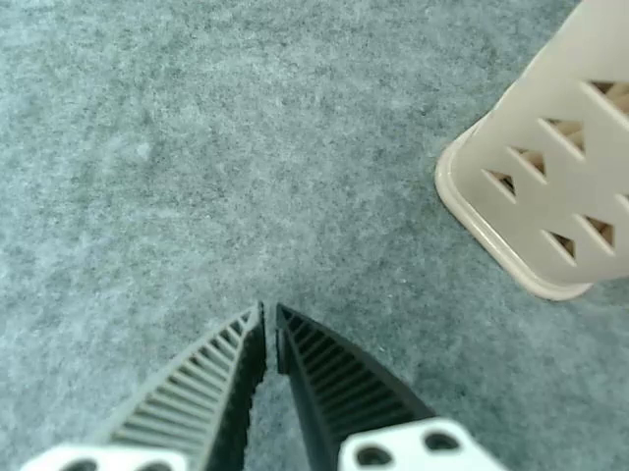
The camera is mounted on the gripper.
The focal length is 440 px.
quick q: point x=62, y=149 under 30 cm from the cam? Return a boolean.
True
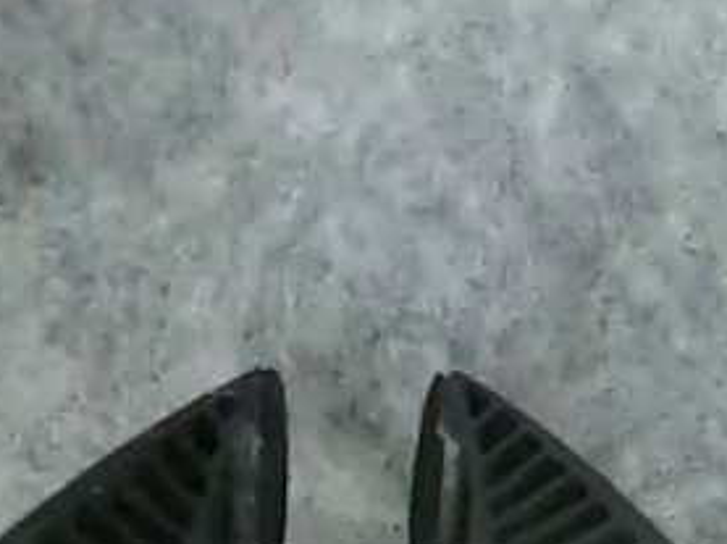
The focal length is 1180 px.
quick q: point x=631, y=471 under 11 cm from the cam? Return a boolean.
False
